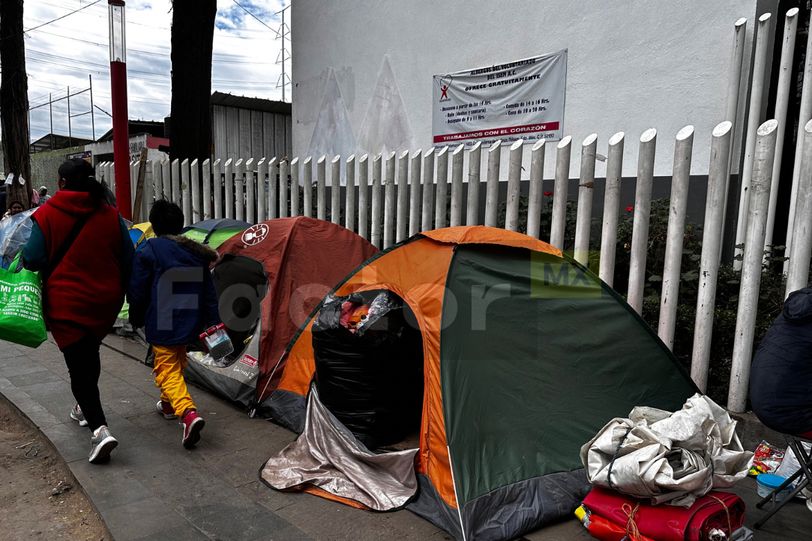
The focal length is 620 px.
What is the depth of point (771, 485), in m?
3.398
